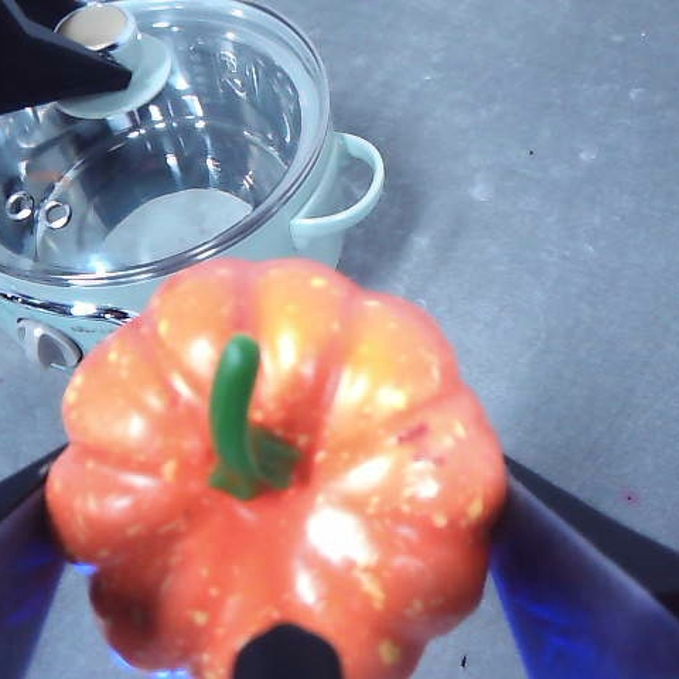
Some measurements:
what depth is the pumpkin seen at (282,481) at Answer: roughly 3.6 inches
